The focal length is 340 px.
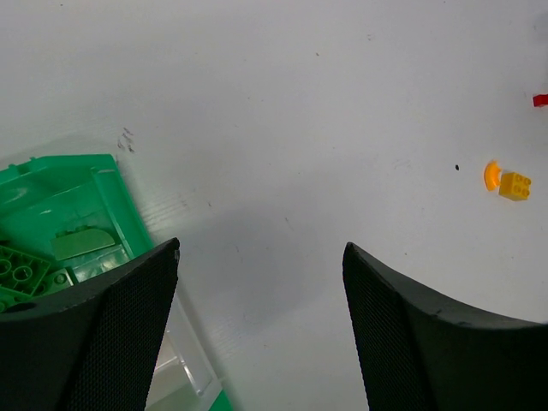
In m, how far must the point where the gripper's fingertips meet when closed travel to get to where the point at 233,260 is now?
0.21

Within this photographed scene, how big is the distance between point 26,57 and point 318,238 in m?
0.34

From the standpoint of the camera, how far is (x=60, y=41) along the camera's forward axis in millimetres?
321

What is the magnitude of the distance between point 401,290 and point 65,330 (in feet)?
0.27

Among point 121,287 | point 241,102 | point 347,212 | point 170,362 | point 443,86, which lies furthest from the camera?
point 443,86

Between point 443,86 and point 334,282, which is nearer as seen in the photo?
point 334,282

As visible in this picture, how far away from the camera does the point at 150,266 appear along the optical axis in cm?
11.7

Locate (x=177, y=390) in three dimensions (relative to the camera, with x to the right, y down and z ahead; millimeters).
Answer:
(-93, 179, 324)

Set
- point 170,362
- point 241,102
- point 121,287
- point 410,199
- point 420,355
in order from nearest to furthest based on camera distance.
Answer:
point 420,355 → point 121,287 → point 170,362 → point 241,102 → point 410,199

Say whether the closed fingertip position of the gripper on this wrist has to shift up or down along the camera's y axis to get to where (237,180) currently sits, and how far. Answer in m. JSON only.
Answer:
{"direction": "up", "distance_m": 0.047}

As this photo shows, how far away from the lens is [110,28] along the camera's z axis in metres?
0.34

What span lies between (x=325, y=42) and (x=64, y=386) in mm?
430

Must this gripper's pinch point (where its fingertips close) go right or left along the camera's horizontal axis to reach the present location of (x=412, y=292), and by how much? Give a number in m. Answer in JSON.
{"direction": "right", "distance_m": 0.044}

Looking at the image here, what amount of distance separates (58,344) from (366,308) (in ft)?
0.29

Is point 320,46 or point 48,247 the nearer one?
point 48,247

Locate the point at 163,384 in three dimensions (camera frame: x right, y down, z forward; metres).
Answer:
(-0.106, 0.171, 0.322)

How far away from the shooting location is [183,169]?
34.7cm

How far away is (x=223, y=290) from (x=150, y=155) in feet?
0.52

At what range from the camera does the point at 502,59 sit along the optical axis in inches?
19.68

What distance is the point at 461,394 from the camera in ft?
0.20

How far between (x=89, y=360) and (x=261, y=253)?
288 mm

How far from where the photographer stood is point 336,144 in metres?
0.40

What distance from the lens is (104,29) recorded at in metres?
0.33

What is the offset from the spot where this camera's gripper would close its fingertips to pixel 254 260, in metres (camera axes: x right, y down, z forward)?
(-0.014, 0.040, 0.213)

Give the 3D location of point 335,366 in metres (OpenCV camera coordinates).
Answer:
(0.071, 0.181, 0.381)

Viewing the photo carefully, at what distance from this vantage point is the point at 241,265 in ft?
1.17
